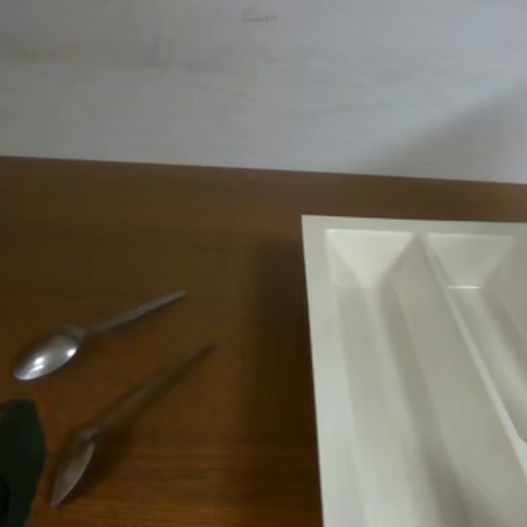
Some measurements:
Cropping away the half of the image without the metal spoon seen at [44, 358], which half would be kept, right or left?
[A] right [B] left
B
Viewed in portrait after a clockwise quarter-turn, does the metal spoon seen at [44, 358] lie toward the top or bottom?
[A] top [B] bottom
A
